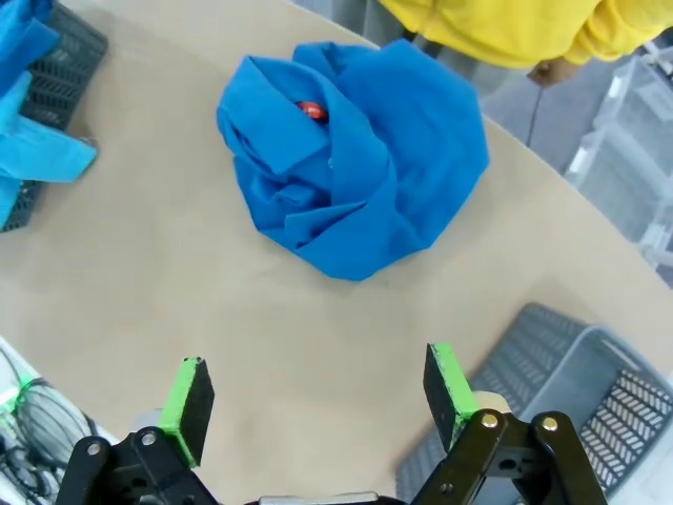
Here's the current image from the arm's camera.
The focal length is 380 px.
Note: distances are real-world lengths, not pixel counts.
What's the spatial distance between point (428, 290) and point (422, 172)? 13.6 cm.
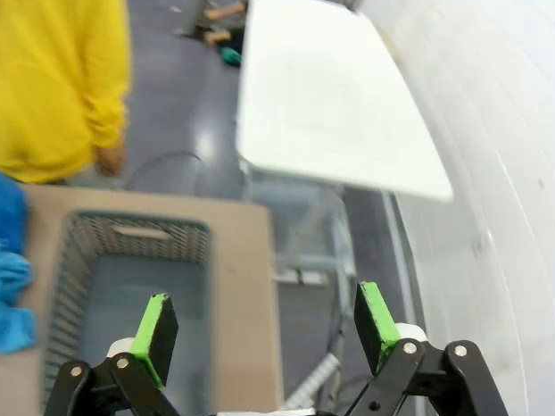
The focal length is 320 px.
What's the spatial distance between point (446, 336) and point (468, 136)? 95.7 cm.
